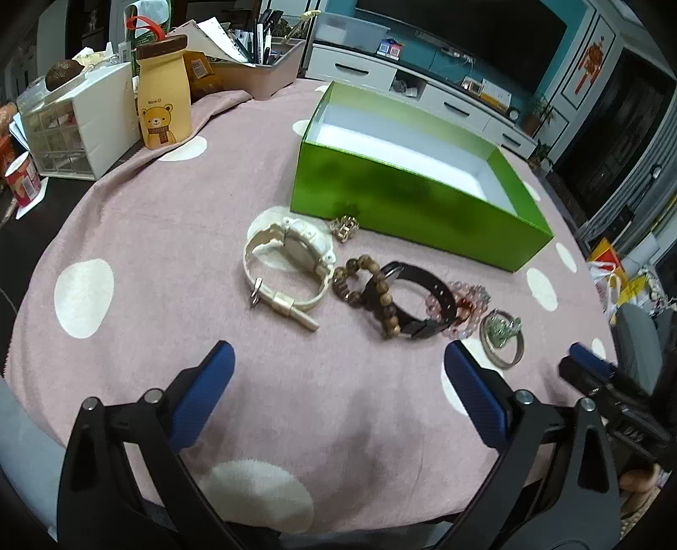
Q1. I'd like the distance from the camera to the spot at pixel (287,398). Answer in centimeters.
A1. Roughly 14.4 cm from the viewpoint.

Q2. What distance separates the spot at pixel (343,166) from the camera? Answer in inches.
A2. Looks like 7.4 in.

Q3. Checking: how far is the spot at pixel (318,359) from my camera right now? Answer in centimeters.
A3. It's roughly 16.3 cm from the lens.

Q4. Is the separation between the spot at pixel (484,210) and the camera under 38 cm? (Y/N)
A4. Y.

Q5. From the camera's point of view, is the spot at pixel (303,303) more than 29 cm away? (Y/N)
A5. N.

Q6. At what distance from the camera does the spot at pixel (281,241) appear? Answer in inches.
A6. It's 7.5 in away.

